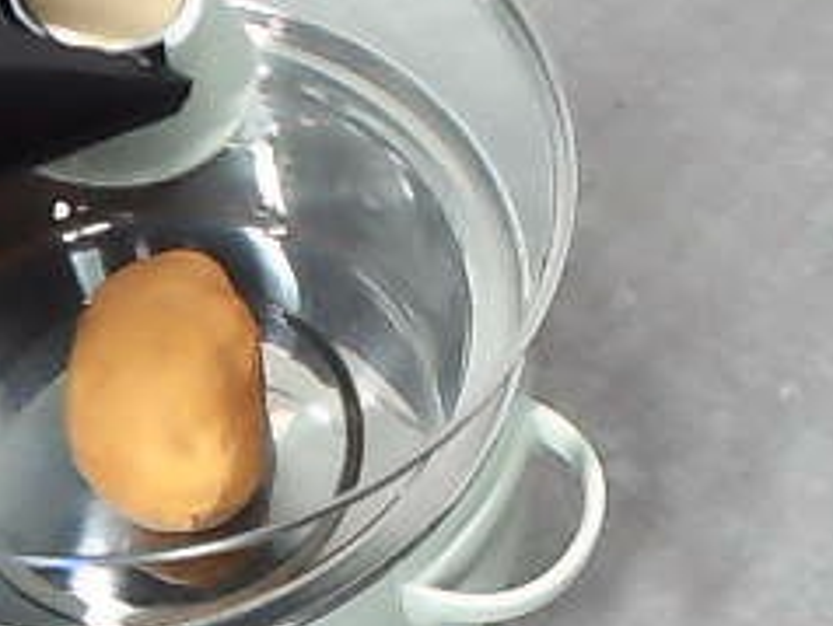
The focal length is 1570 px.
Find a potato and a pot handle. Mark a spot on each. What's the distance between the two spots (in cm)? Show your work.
Potato: at (166, 424), depth ≈ 47.4 cm
Pot handle: at (432, 606), depth ≈ 43.3 cm
Difference across the image ≈ 9.6 cm
Depth difference = 47.4 − 43.3 = 4.1 cm
Distance = √(difference across the image² + depth difference²) = √(9.6² + 4.1²) = 10.4 cm
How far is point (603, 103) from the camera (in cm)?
68.0
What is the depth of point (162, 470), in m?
0.475
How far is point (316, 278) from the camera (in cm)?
54.0
